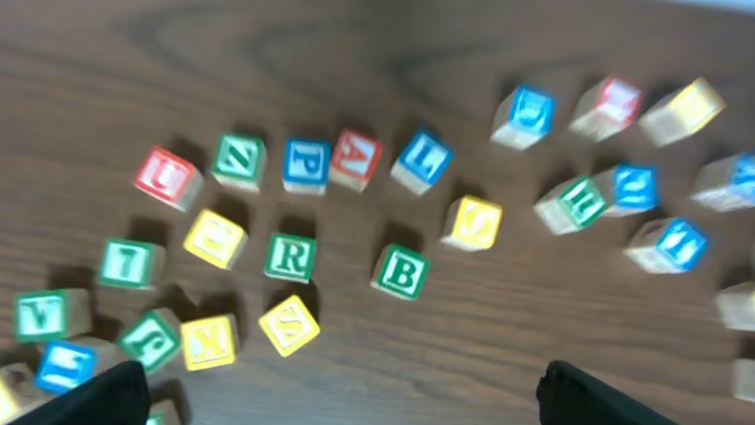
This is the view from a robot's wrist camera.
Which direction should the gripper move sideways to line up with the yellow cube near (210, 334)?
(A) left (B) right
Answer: A
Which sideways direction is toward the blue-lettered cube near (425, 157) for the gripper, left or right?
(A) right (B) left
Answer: A
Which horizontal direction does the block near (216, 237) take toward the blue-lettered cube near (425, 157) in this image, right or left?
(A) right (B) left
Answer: A
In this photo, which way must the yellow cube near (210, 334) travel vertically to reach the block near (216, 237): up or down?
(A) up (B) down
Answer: A
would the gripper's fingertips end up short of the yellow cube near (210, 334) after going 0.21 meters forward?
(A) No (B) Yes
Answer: A
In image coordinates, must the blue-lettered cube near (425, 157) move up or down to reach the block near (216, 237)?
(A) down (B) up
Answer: A
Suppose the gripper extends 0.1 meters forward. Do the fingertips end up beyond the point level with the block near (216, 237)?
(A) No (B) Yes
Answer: A
